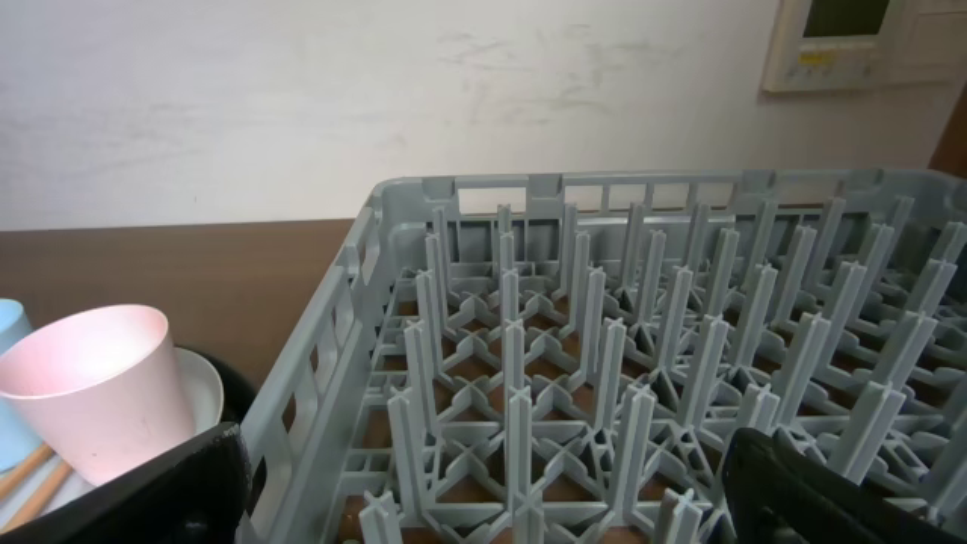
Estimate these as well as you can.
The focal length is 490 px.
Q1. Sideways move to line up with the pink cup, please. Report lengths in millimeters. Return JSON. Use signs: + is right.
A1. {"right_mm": -196}

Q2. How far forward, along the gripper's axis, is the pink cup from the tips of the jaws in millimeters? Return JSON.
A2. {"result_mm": 109}

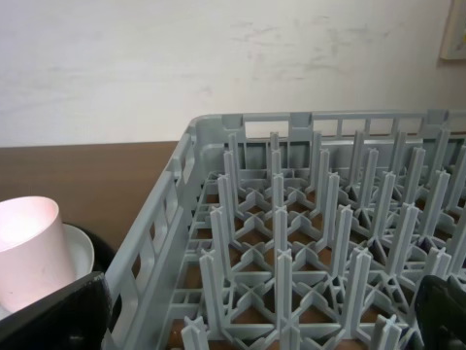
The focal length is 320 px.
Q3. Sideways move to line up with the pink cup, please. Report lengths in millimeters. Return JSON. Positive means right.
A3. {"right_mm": -188}

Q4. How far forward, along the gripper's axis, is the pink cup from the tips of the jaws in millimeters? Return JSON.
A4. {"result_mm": 118}

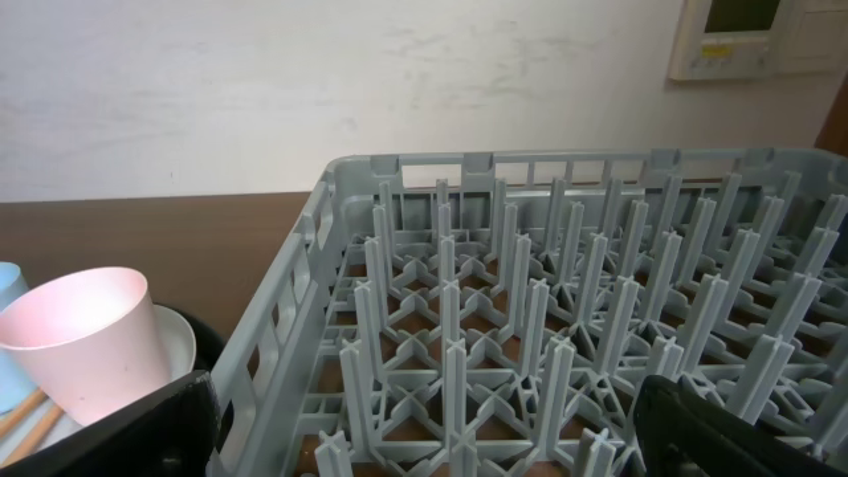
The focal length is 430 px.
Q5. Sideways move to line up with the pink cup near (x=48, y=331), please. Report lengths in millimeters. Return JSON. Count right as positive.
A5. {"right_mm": -238}

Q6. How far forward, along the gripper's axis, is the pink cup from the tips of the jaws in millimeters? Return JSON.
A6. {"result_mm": 148}

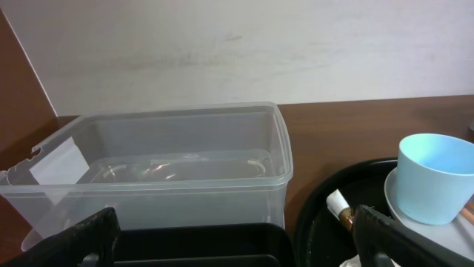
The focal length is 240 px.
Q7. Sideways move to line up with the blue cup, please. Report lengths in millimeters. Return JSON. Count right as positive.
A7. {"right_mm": 210}

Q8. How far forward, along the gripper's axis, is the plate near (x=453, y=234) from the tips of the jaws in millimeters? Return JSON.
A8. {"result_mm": 117}

